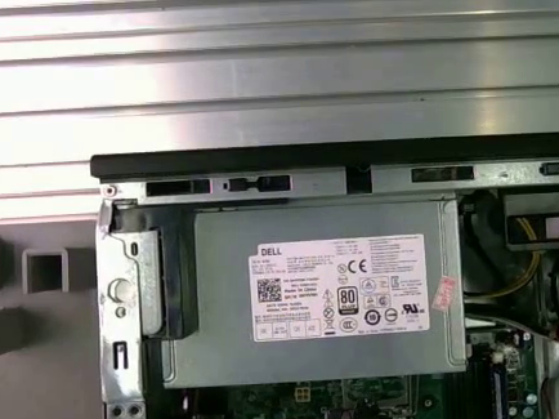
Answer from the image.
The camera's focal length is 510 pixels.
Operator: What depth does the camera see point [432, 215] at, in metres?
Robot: 0.221 m
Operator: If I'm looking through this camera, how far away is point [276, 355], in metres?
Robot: 0.221 m
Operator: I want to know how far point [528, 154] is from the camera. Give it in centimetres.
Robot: 21.0 cm
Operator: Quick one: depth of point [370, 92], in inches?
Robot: 15.3 in
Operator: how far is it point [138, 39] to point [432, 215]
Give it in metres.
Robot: 0.283 m
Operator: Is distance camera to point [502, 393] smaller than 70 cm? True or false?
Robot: true
